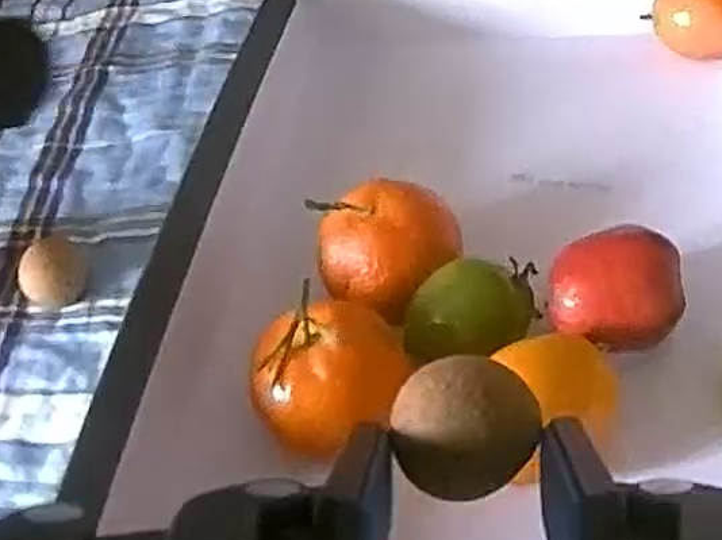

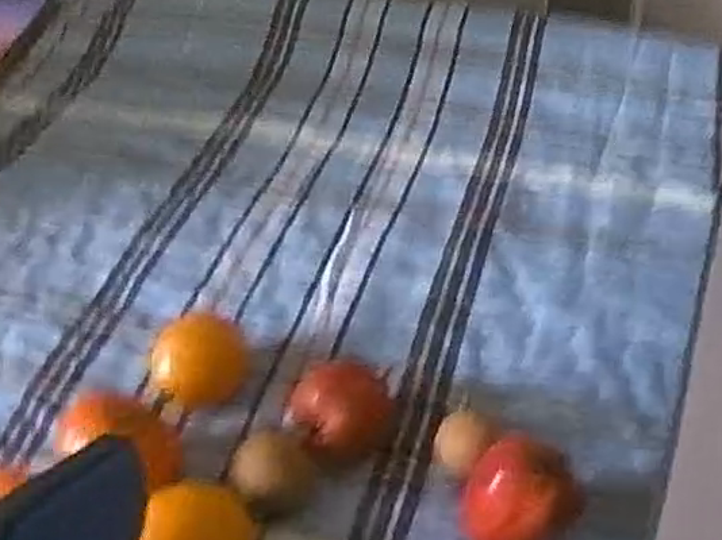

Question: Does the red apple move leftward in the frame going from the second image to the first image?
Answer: no

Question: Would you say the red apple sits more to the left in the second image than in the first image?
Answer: yes

